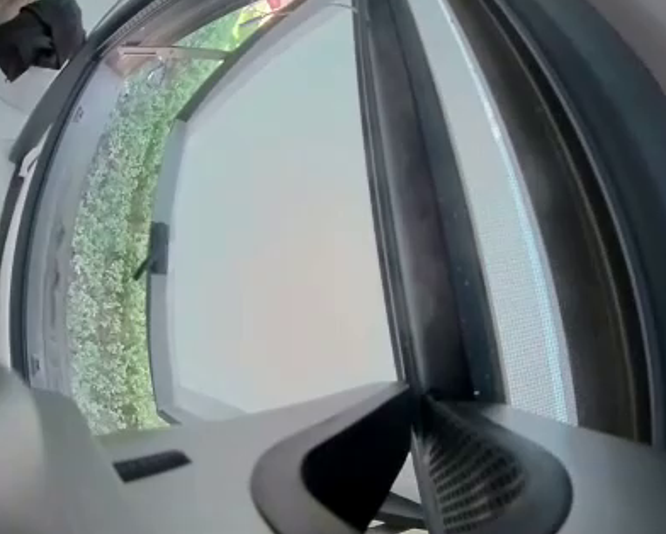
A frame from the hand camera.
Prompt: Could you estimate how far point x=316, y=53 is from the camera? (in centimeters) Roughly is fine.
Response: 38 cm

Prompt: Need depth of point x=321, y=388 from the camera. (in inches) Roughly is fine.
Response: 11 in

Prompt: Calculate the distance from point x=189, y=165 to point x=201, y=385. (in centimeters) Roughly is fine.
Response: 51 cm

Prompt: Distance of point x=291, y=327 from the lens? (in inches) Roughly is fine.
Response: 13 in

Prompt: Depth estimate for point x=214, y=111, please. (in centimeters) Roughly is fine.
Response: 61 cm

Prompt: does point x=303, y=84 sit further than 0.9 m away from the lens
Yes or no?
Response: No

